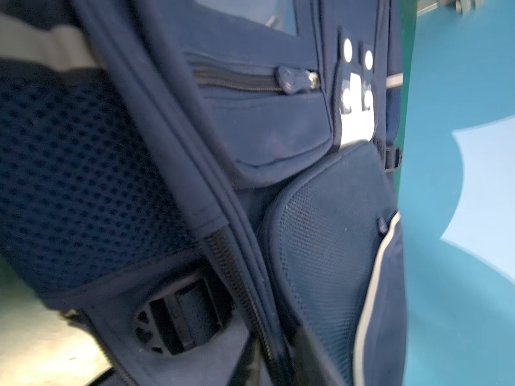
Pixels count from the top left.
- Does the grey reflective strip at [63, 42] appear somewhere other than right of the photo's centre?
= yes
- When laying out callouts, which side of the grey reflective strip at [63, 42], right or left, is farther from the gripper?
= left
